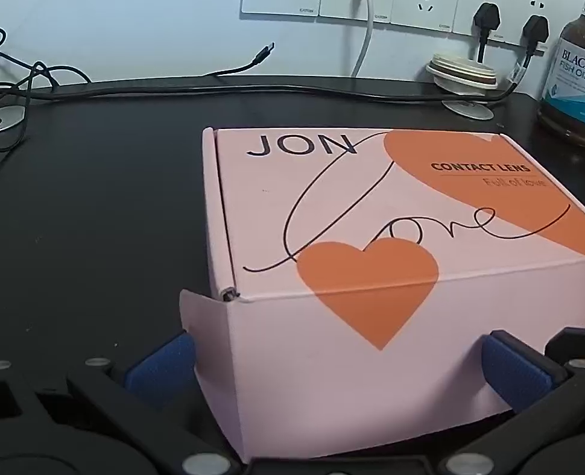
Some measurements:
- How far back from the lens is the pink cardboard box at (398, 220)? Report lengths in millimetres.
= 158
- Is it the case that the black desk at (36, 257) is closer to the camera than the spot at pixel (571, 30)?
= yes
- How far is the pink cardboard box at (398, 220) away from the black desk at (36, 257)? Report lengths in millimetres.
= 192
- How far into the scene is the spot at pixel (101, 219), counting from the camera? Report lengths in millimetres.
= 254
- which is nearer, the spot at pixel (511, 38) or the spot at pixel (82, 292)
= spot at pixel (82, 292)
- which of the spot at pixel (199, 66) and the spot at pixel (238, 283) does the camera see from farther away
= spot at pixel (199, 66)
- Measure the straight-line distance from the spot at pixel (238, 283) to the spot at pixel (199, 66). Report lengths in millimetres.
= 408
